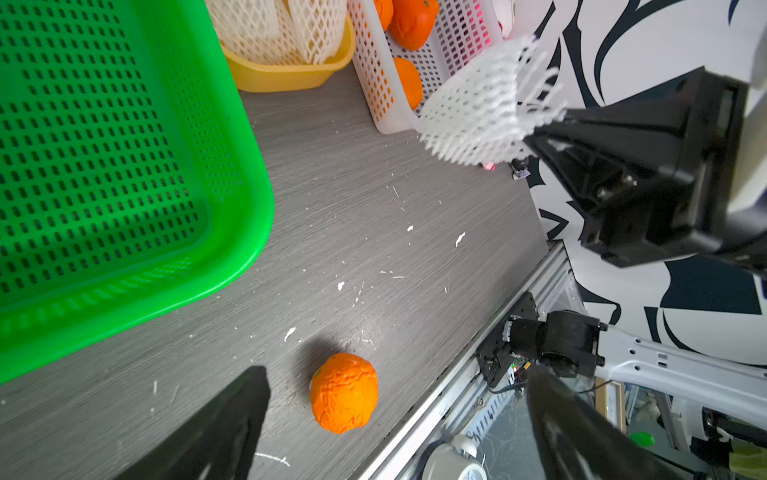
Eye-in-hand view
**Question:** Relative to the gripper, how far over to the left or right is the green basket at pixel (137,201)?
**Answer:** Left by 8.6 inches

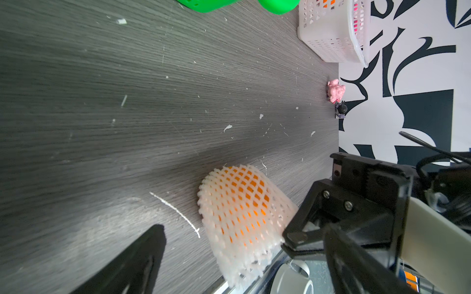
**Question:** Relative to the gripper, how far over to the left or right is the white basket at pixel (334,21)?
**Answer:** Right by 6.5 inches

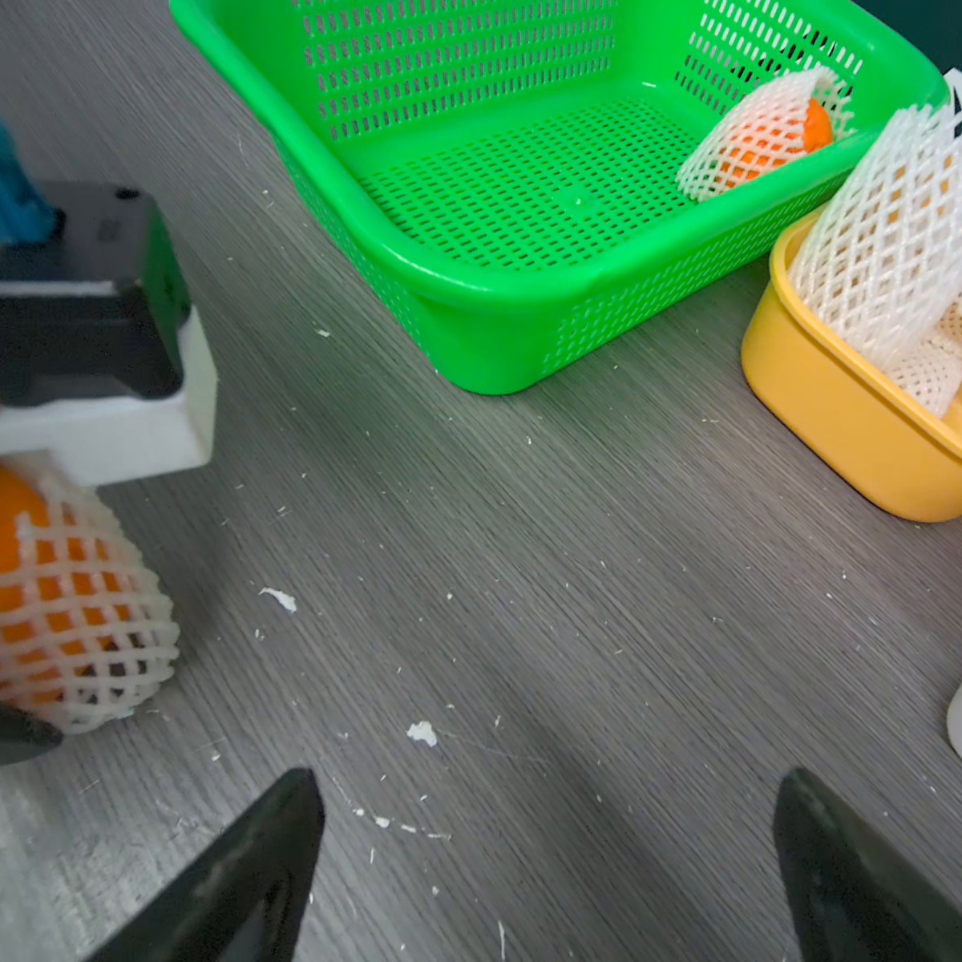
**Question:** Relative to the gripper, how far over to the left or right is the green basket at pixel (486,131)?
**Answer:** Left by 2.1 inches

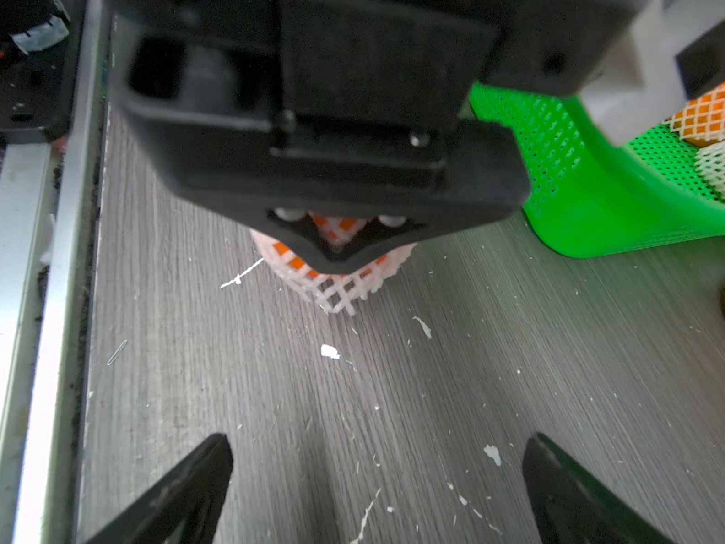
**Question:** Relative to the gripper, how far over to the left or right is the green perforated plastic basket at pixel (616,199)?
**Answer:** Right by 5.0 inches

